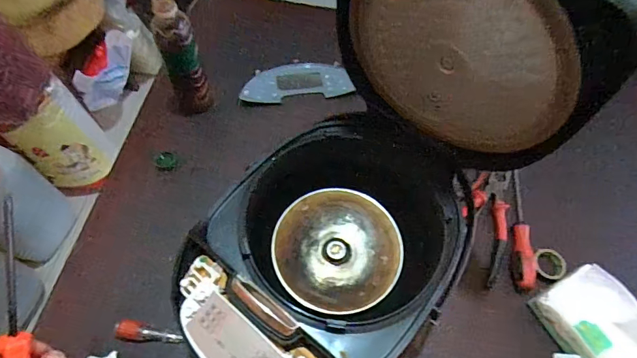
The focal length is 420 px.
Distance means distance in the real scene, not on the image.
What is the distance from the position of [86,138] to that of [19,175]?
8.16 inches

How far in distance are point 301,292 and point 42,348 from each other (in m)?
0.287

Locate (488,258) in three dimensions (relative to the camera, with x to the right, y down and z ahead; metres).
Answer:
(0.258, 0.120, 0.631)

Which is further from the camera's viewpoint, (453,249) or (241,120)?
(241,120)

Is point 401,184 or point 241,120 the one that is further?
point 241,120

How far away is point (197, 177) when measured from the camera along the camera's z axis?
709mm

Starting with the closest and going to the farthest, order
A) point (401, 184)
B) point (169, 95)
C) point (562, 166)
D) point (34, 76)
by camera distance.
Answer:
1. point (401, 184)
2. point (169, 95)
3. point (562, 166)
4. point (34, 76)

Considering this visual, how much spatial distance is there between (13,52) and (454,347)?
1193 mm

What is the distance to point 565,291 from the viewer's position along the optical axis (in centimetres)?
57.0

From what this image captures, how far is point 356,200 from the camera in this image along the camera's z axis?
61.3 cm

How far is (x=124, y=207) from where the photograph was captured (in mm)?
659

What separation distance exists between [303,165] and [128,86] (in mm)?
1337

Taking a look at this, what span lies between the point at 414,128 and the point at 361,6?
6.34 inches

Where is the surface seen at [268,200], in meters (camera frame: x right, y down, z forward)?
(-0.070, 0.030, 0.582)

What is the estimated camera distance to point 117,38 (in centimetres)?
148.8

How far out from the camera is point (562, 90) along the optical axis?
350 mm

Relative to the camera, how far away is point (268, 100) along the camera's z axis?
757 millimetres

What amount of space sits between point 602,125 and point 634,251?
0.250 meters

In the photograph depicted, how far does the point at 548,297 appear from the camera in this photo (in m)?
0.572

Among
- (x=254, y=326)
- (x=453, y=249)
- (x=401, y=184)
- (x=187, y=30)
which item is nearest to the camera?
(x=254, y=326)

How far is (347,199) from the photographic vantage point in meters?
0.612

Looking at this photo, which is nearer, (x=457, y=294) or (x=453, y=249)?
(x=453, y=249)

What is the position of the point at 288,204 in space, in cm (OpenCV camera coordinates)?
(-4.2, 3.7, 59.2)
